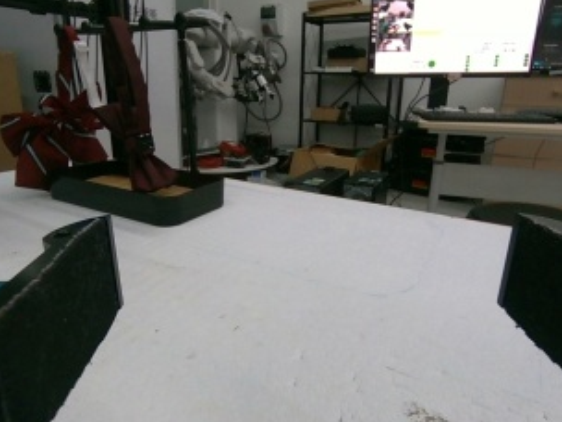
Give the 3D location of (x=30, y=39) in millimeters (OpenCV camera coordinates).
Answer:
(-1234, -842, 1924)

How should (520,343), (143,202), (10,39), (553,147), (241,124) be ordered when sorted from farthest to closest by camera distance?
(241,124) > (553,147) > (10,39) > (143,202) > (520,343)

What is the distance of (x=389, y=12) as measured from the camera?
62.74 inches

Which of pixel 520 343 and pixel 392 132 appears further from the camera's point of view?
pixel 392 132

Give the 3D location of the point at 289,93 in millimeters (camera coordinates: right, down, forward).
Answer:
(66, -991, 3407)

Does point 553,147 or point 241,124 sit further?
point 241,124

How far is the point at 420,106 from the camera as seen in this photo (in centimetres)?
298.3

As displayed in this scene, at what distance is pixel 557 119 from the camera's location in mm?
1425

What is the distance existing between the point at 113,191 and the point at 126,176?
141mm

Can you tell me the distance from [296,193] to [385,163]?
2523mm

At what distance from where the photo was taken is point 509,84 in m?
2.16

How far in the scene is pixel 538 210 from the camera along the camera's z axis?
46.36 inches

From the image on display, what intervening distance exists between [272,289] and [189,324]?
0.06 m

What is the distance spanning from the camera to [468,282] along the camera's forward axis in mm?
290

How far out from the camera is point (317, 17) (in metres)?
2.96

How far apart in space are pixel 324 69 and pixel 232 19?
795 mm

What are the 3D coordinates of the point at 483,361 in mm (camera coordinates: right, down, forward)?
(104, 77, 208)

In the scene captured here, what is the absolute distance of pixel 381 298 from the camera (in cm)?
26.5

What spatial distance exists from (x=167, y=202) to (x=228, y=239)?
7.2 cm

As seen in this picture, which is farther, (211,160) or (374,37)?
(211,160)

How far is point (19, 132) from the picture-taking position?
44.9 cm

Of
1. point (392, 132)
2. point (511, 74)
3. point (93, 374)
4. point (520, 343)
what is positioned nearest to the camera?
point (93, 374)

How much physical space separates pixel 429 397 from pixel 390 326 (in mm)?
54
